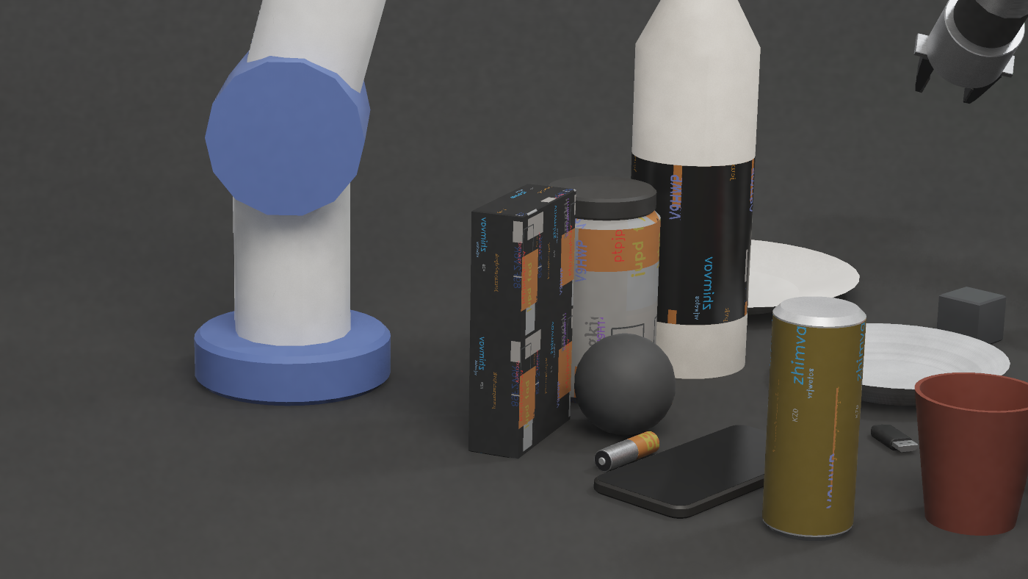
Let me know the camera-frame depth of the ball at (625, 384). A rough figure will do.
~137 cm.
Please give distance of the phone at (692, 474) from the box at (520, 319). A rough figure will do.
~14 cm.
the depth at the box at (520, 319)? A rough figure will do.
~133 cm.
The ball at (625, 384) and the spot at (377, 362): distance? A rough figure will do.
~20 cm.
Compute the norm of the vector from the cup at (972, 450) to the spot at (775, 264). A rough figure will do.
~60 cm.
